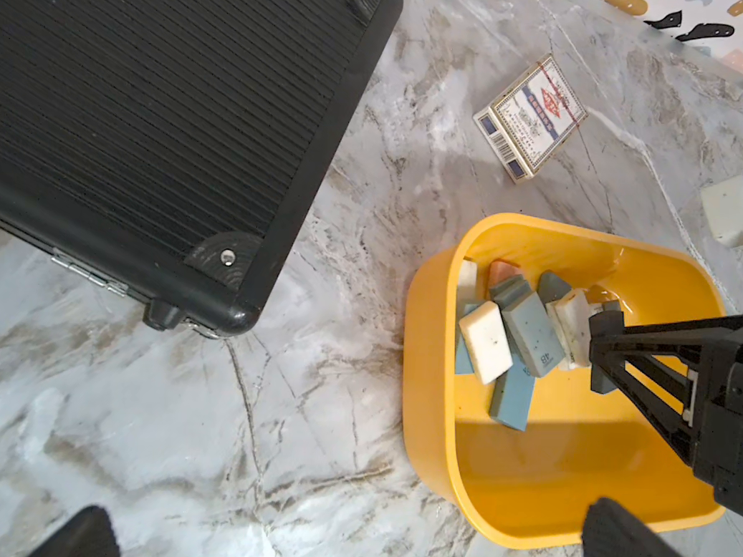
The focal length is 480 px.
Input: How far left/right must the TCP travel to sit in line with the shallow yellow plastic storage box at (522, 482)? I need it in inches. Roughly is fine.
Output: 4in right.
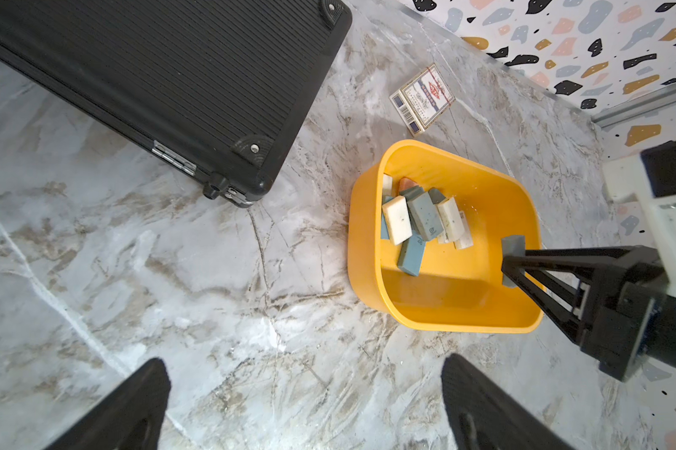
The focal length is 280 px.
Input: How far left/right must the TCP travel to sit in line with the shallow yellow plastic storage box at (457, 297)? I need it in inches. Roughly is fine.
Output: 7in right.
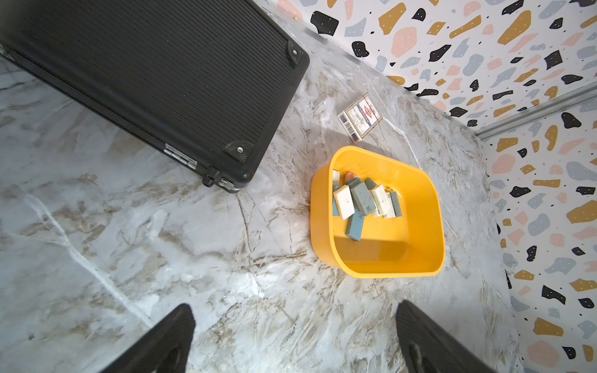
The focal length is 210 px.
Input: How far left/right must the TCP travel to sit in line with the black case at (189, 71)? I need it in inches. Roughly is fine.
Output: 4in left.
